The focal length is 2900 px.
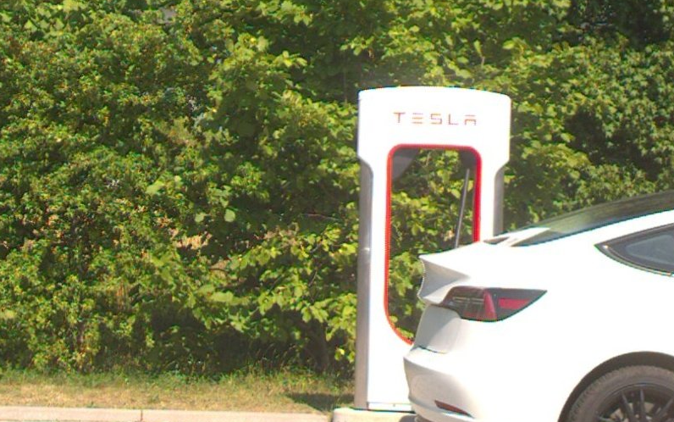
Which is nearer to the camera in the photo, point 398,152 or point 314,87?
point 398,152

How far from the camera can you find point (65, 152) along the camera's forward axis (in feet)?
57.4

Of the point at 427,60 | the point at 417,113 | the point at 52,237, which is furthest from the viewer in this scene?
the point at 52,237

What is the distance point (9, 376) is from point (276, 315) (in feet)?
5.58

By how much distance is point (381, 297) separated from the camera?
15.3m

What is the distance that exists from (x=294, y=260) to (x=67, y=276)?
142 cm

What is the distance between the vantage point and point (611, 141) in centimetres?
2007

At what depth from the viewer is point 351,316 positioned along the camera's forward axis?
17.6 meters

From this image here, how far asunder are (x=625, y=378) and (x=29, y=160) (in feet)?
18.0

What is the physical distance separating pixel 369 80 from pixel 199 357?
2.10m

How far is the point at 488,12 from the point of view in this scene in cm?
1769

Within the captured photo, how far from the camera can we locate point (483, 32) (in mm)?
17440

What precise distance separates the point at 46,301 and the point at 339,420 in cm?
275

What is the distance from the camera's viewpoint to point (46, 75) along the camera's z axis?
1740 cm

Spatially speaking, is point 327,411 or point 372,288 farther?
point 372,288

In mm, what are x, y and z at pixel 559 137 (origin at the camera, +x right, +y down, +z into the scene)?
(1355, -444, 17803)

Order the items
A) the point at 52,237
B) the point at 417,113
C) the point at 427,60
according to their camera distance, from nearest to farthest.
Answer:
the point at 417,113 < the point at 427,60 < the point at 52,237

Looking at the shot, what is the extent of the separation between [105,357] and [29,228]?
3.02ft

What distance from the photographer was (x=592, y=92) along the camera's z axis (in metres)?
19.9

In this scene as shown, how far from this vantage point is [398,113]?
15.3 meters

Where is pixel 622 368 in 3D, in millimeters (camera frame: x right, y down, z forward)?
(1251, 684, 12880)

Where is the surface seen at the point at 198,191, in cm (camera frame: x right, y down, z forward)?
(-83, -12, 1740)
